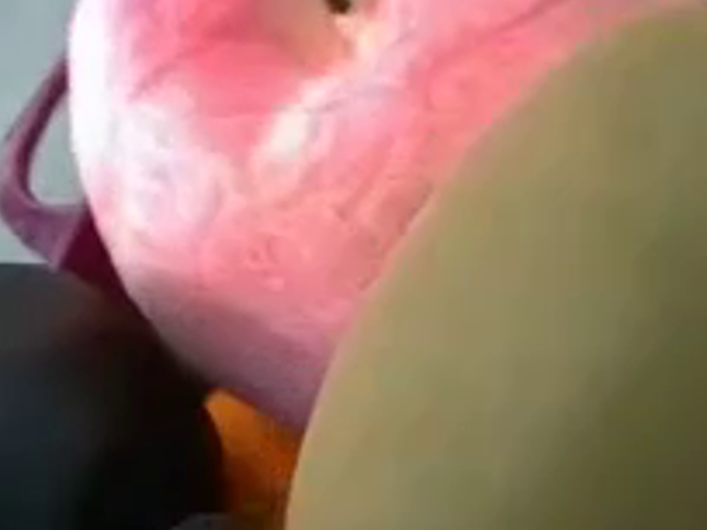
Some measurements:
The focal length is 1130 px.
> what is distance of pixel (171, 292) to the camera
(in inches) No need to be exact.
5 in.
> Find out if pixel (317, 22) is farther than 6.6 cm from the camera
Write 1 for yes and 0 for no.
1
